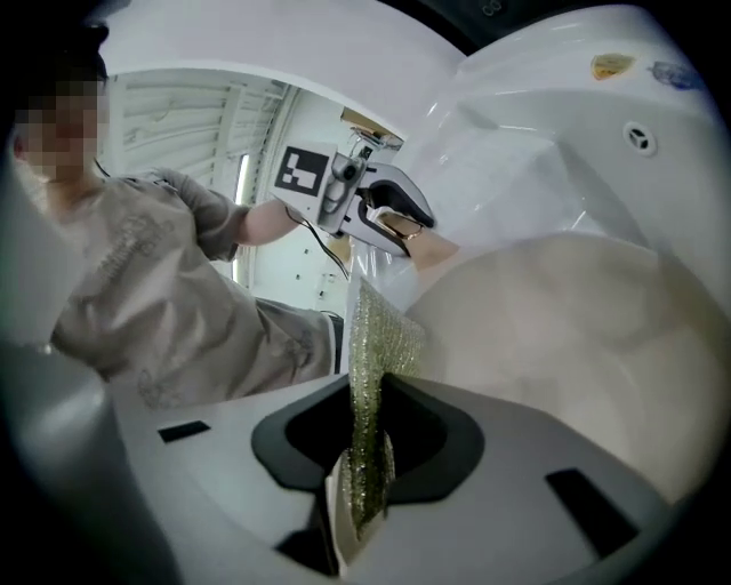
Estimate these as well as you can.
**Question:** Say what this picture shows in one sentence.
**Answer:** A gripper holds a sparkly greenish pad beside a glossy white basin, while a person in a T-shirt holds another gripper device.

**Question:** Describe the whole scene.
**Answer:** A wide-angle view looks past grey and black gripper jaws that pinch a glittery, greenish textured pad. A glossy white basin with a round drain-like fitting fills the right side. On the left, a person with a blurred face and a greyish-beige T-shirt holds a second gripper with a black-and-white square marker, which is gripping something tan.

**Question:** What distance separates the surface at <358, 432> from the camera? Tell me briefly.
**Answer:** Close to 7.3 cm.

**Question:** Given the surface at <327, 333> and the scrubber near <371, 342>, return the one closer to the camera. Tell me briefly.
**Answer:** Closer: the scrubber near <371, 342>

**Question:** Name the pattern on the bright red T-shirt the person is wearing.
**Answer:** The T-shirt is greyish-beige, not red.

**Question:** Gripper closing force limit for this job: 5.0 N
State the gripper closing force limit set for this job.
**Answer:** The gripper closing force limit is 5.0 N.

**Question:** I'd like to know the distance between the scrubber near <371, 342> and the surface at <371, 261>. Tell me briefly.
**Answer:** Looks like 20.2 cm.

